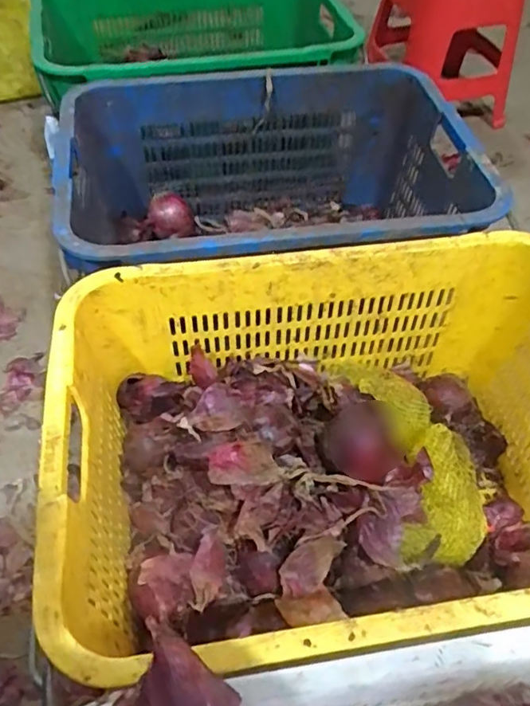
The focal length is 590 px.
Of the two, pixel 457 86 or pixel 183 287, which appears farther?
pixel 457 86

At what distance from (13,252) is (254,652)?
0.971m

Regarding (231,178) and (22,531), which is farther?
(231,178)

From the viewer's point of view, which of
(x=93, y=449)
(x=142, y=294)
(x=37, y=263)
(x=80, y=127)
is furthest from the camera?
(x=37, y=263)

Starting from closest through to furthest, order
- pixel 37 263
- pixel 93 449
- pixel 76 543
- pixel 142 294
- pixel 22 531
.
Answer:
1. pixel 76 543
2. pixel 93 449
3. pixel 142 294
4. pixel 22 531
5. pixel 37 263

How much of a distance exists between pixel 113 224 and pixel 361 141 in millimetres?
499

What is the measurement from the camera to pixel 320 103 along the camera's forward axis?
3.464 feet

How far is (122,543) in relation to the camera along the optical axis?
2.242ft

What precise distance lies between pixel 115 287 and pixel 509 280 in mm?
501

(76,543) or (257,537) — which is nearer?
(76,543)

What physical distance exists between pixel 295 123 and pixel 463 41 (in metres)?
0.703

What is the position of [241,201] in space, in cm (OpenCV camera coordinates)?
(-4.7, -31.0, 120.6)

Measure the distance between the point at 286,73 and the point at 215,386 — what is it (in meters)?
0.593

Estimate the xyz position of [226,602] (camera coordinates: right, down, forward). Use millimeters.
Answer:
(-43, 283, 670)

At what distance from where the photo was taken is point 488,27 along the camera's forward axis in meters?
1.268

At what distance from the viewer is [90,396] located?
0.654m

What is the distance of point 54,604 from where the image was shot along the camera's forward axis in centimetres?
46.4

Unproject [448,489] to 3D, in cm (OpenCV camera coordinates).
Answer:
(22.6, 16.9, 73.0)

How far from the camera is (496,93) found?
1.430 meters

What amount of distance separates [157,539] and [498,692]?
0.383 metres

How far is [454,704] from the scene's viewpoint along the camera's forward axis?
0.525 metres

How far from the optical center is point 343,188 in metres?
1.220

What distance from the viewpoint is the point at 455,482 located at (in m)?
0.731
